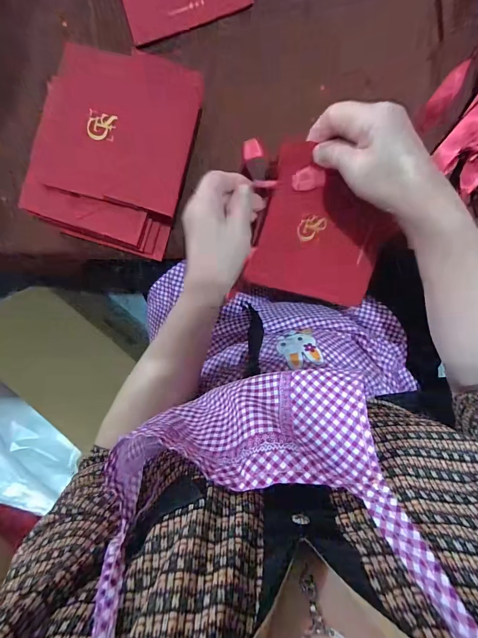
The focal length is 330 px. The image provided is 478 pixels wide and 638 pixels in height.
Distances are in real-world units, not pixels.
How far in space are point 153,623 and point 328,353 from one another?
0.867 ft

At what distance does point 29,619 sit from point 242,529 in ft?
0.358

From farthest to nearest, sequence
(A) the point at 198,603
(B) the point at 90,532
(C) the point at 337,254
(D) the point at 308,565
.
(C) the point at 337,254 > (B) the point at 90,532 > (D) the point at 308,565 > (A) the point at 198,603

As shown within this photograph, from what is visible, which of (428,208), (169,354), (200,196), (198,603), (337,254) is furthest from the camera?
(337,254)

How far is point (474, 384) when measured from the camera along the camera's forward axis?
12.05 inches

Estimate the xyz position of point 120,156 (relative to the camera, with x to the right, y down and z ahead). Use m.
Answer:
(-0.119, -0.164, 0.327)

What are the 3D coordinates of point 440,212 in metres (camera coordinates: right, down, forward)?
(0.155, -0.082, 0.249)

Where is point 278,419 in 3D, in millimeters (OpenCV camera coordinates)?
(27, 70, 226)

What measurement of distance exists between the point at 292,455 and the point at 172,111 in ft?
1.071

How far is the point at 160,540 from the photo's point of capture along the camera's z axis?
17.7 centimetres

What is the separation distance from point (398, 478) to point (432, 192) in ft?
0.676

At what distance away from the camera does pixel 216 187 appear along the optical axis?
0.946ft

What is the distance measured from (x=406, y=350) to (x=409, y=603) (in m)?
0.290

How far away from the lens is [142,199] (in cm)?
33.1

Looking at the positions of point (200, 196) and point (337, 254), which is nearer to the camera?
point (200, 196)

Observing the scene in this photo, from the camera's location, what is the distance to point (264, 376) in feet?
0.851

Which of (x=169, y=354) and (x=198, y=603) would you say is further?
(x=169, y=354)

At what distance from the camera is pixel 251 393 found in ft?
0.827

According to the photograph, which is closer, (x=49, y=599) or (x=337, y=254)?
(x=49, y=599)

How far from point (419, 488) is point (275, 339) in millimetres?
205

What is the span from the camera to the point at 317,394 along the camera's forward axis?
0.233 meters

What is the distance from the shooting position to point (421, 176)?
0.246 metres

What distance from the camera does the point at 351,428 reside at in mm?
212
